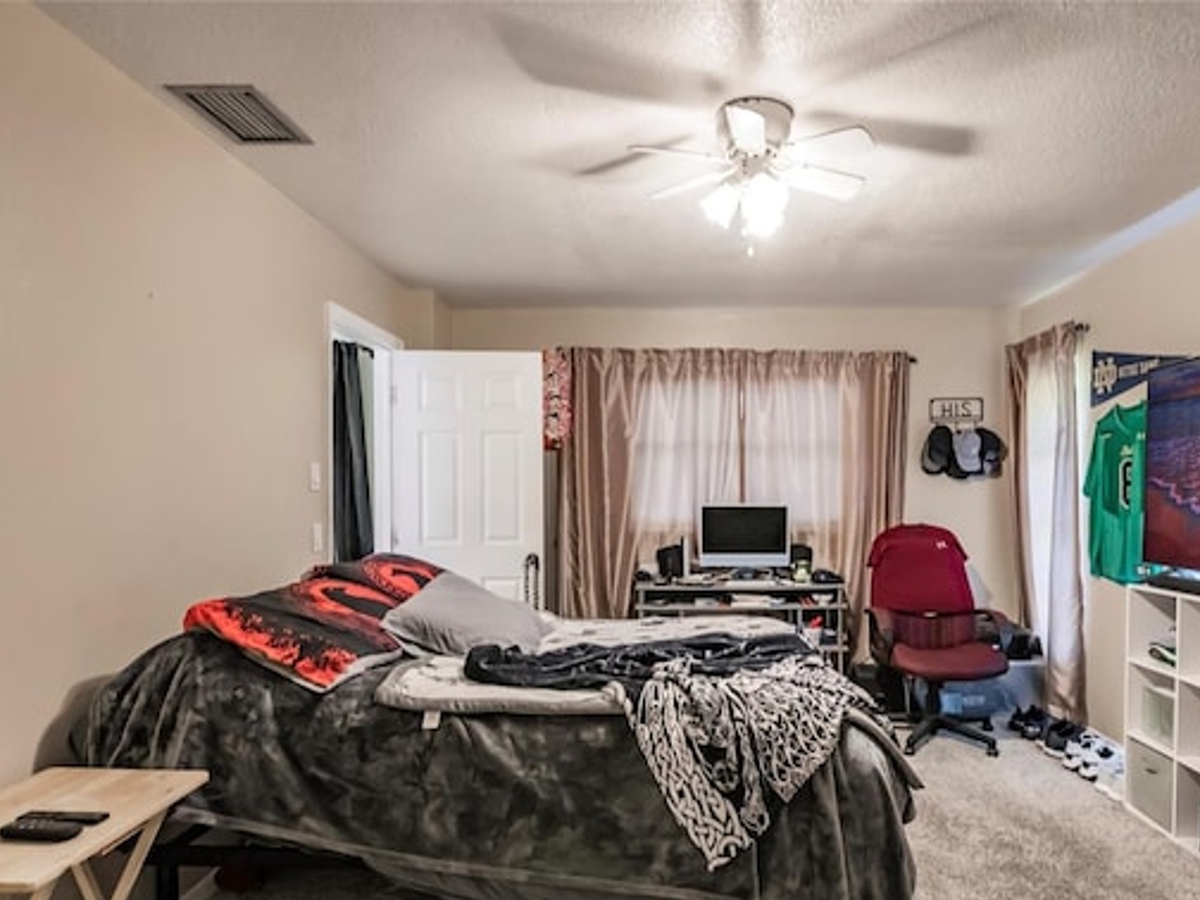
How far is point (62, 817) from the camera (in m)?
1.52
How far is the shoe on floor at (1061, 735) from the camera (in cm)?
377.9
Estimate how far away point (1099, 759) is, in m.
3.51
